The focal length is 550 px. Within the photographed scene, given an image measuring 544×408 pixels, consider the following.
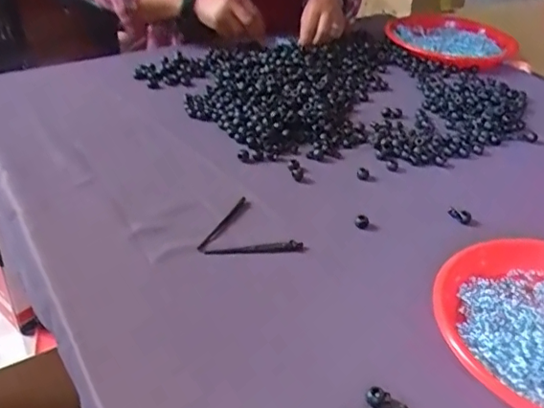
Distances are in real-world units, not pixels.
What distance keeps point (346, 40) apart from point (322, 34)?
0.062 metres

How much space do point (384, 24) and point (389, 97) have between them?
281 mm

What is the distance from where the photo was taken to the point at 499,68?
39.47 inches

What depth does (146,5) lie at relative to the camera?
100.1 cm

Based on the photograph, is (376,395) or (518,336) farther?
(518,336)

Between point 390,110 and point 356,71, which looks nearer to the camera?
point 390,110

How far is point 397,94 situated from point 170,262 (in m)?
0.525

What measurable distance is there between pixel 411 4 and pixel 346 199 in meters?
1.795

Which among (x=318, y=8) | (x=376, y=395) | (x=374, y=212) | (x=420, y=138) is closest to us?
(x=376, y=395)

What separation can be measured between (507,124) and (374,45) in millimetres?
333

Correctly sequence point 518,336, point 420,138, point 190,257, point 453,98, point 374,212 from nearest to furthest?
point 518,336, point 190,257, point 374,212, point 420,138, point 453,98

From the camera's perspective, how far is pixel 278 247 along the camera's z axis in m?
0.584

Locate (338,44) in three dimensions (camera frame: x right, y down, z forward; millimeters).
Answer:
(123, -295, 1018)

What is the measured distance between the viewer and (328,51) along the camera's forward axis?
983 mm

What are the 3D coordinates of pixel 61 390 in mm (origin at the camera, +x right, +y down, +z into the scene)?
(-299, 265, 781)

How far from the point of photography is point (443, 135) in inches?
30.97

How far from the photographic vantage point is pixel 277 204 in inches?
25.44

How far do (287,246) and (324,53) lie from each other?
50.3cm

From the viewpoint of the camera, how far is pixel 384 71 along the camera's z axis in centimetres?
97.8

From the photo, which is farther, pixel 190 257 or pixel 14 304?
pixel 14 304

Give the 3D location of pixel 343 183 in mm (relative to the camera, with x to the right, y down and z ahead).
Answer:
(89, -26, 689)

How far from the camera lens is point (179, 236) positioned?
0.598 meters

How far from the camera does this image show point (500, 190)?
2.275ft
